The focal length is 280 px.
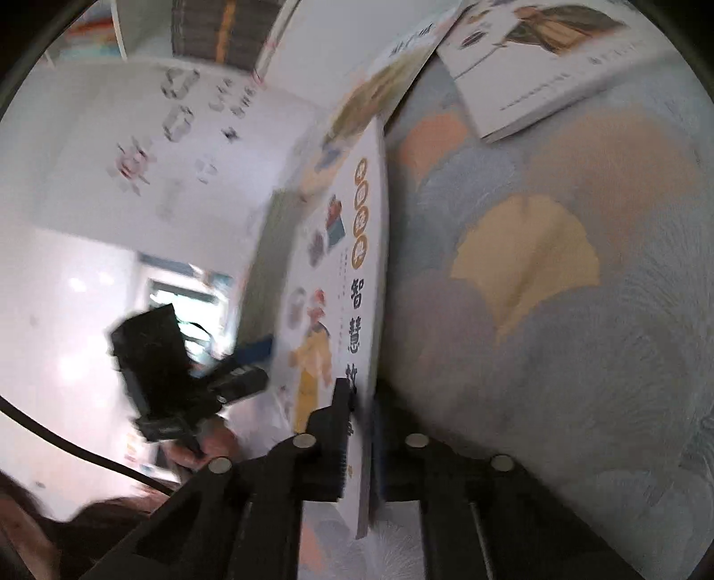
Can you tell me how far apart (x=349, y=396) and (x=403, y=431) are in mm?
31

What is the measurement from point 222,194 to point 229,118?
53.9 centimetres

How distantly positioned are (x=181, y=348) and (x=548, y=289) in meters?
0.318

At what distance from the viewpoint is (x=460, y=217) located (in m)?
0.096

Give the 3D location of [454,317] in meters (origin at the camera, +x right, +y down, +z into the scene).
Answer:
(0.033, 0.002, 0.092)

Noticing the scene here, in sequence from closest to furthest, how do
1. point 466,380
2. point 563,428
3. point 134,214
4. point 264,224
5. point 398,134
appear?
point 563,428, point 466,380, point 398,134, point 264,224, point 134,214

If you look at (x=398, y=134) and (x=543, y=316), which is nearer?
(x=543, y=316)

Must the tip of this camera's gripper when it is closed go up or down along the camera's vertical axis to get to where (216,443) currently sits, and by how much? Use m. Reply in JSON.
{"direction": "down", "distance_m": 0.109}

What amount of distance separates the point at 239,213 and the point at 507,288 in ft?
5.527

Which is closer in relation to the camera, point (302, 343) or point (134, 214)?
point (302, 343)

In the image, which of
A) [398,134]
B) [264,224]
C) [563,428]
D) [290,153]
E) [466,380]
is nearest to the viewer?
[563,428]

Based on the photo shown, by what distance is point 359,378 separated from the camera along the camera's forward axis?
0.123 meters

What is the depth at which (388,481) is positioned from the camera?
0.228 feet

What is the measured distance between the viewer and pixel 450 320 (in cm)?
9.3

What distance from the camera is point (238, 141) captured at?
133.8 centimetres

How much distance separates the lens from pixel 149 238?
1226 mm

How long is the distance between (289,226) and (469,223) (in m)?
0.272

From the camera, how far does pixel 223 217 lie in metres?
1.422

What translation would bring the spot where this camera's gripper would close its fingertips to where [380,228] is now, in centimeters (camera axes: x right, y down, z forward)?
(1.0, -7.8, 0.2)

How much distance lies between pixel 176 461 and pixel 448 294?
0.331m

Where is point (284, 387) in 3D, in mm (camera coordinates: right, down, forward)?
(-61, 61, 215)

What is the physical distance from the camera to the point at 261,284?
12.59 inches

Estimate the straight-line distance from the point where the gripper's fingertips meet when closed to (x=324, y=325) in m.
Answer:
0.055

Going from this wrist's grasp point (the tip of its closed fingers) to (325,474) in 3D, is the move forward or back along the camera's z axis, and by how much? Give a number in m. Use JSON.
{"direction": "back", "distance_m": 0.058}

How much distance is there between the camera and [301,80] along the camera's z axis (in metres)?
0.410

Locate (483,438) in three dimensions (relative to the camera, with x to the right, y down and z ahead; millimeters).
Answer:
(38, 38, 71)

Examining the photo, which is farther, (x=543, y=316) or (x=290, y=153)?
(x=290, y=153)
